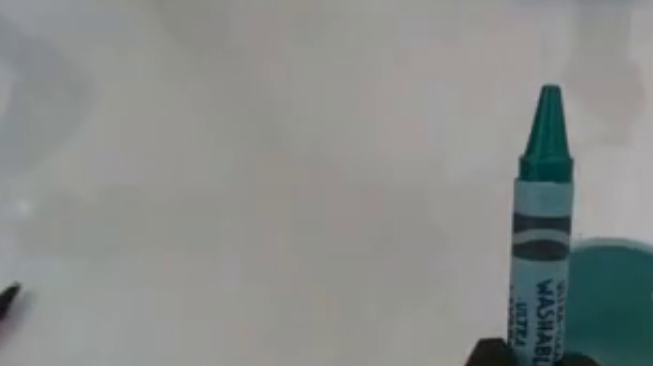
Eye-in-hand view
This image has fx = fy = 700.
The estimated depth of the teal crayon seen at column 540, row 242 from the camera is 0.094 m.
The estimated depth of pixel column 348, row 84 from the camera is 0.299 m.
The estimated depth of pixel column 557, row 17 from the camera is 0.293 m.
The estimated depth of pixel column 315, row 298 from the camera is 0.252 m.
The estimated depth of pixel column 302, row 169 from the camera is 0.282 m.
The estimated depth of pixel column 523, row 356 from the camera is 0.093 m.
